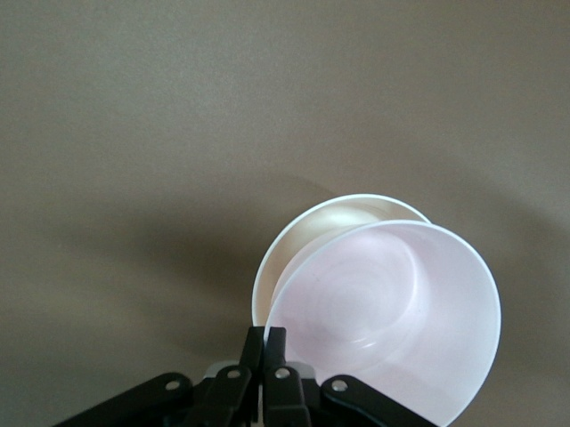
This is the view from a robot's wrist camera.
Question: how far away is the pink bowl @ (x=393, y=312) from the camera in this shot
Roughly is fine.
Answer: Approximately 8 in.

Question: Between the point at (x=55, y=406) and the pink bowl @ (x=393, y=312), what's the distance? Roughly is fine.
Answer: Approximately 9 in.

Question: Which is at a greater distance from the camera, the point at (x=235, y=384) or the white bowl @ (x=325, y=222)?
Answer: The white bowl @ (x=325, y=222).

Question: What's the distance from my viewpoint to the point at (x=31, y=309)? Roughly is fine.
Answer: Approximately 8 in.

